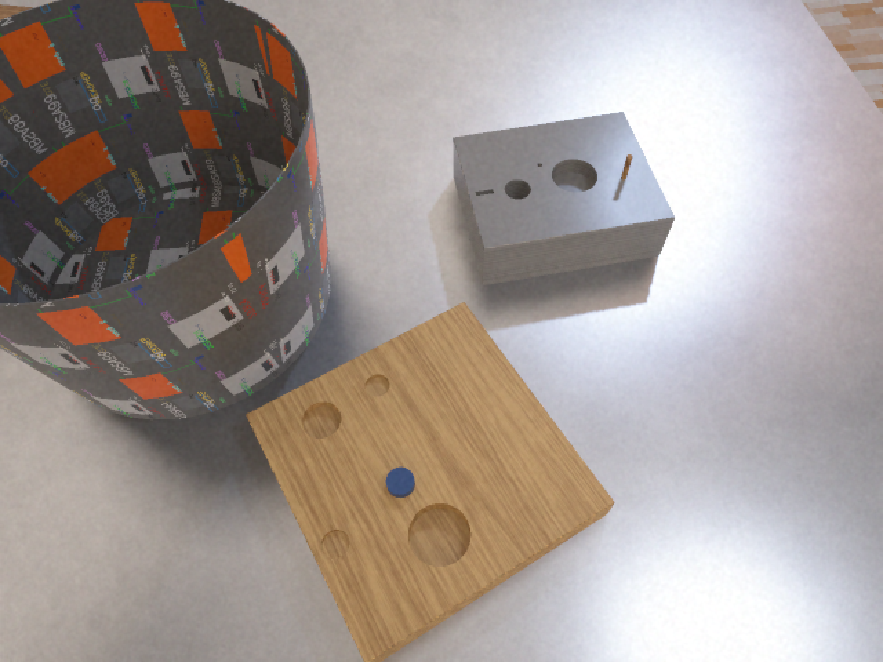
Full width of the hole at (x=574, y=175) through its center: 0.03 m
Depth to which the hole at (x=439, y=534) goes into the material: 0.01 m
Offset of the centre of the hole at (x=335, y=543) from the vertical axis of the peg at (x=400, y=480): 0.05 m
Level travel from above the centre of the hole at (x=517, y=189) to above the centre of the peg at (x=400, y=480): 0.24 m
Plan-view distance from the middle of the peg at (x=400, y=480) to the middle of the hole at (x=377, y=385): 0.07 m
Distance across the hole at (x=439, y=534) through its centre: 0.04 m
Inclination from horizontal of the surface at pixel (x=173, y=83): 84 degrees
